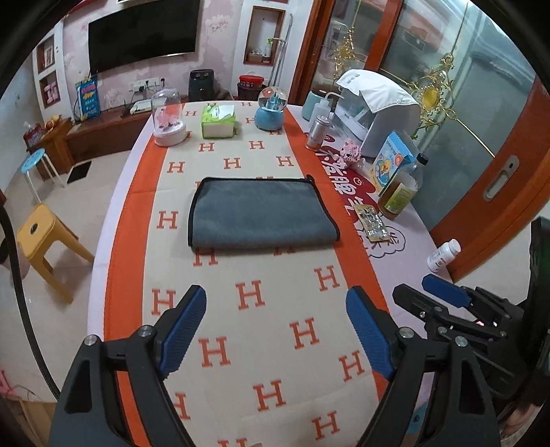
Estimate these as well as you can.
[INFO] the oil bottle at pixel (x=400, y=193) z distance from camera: 17.9 in.
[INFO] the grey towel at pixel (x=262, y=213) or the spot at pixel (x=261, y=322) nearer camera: The spot at pixel (x=261, y=322).
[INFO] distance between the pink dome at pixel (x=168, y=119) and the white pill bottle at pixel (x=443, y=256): 33.1 in.
